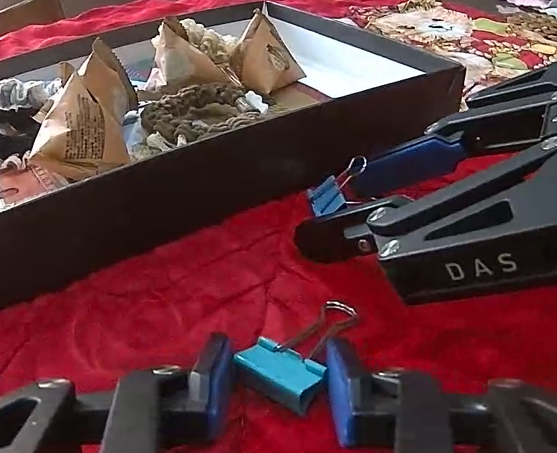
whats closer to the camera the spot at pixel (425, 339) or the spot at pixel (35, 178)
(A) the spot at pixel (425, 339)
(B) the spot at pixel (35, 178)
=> A
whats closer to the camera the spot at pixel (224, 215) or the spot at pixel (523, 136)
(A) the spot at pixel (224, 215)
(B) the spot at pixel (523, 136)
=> B
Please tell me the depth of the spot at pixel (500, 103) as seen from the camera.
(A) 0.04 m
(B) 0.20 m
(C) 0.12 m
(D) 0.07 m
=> B
